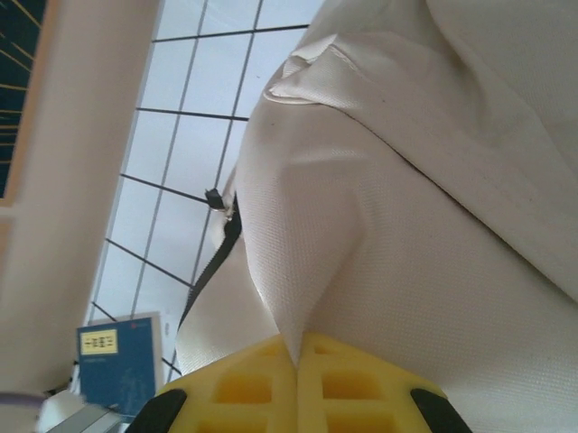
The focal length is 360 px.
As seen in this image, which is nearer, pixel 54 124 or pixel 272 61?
pixel 272 61

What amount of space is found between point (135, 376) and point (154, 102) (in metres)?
0.365

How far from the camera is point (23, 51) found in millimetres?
467

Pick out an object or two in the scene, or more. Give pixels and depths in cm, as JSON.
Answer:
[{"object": "yellow label", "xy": [98, 342], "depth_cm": 49.5}]

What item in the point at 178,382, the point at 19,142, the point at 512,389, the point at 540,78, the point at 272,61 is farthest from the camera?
the point at 19,142

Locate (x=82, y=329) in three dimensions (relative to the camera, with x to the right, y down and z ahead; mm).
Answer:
(-304, 161, 521)

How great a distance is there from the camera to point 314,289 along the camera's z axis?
94 mm

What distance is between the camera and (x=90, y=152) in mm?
550

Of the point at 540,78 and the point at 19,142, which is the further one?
the point at 19,142

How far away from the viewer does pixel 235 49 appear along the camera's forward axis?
41.2 centimetres

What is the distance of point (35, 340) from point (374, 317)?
0.645 m

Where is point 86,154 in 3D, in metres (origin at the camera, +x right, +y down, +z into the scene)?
(-0.313, -0.101, 0.547)

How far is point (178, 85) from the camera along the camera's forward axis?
1.536 ft

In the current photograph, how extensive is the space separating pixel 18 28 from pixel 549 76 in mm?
586

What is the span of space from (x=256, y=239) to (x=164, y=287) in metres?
0.378

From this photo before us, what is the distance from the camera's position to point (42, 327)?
22.03 inches

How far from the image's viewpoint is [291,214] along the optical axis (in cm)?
10.3

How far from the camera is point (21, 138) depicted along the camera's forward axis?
1.591 feet
